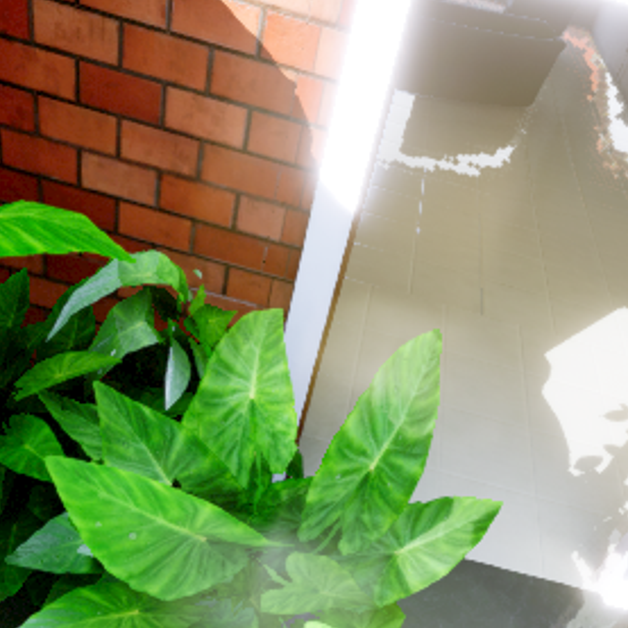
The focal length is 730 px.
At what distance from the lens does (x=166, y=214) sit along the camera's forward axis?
7.87ft

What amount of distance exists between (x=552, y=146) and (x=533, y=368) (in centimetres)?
414

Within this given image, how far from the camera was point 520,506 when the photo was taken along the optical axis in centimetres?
339

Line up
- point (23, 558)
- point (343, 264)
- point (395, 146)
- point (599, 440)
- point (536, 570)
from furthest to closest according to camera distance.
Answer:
point (395, 146), point (599, 440), point (536, 570), point (343, 264), point (23, 558)

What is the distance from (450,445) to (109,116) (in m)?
2.26

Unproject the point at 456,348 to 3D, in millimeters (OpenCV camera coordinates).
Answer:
(867, 235, 4413)

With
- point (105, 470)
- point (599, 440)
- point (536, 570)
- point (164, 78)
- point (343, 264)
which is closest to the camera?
point (105, 470)

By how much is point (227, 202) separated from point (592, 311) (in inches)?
142

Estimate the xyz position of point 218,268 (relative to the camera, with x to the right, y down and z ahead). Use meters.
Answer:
(-0.31, -0.13, 2.47)

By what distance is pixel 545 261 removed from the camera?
5.65 meters

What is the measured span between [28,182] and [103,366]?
1.02 m

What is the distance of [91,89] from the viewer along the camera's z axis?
7.32ft

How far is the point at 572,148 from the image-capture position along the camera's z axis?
7.95 metres

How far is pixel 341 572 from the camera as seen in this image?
1.12 metres

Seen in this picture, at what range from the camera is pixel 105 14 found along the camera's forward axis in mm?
2125

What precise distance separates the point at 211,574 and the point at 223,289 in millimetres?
1551

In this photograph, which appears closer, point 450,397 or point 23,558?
point 23,558

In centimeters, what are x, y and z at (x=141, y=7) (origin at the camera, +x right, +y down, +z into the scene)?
(-45, -77, 210)

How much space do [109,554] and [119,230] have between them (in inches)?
67.6

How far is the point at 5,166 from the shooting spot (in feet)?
7.88

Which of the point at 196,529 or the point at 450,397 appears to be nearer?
the point at 196,529

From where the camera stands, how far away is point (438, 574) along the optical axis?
50.8 inches

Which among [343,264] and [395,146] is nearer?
[343,264]
